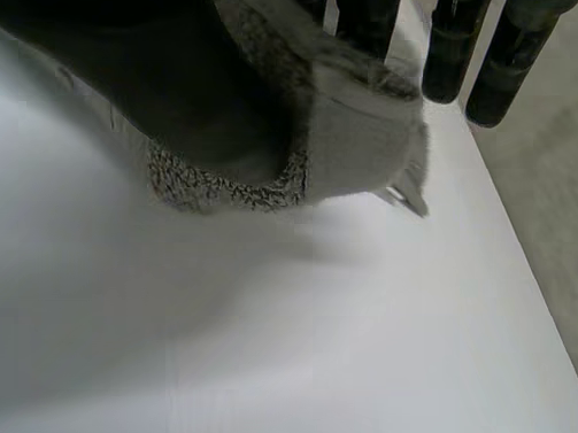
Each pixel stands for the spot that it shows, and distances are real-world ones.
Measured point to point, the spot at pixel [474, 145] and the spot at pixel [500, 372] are 362 mm apart.
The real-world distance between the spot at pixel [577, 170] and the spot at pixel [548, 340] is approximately 216 mm.
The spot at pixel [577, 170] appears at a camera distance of 548 mm.
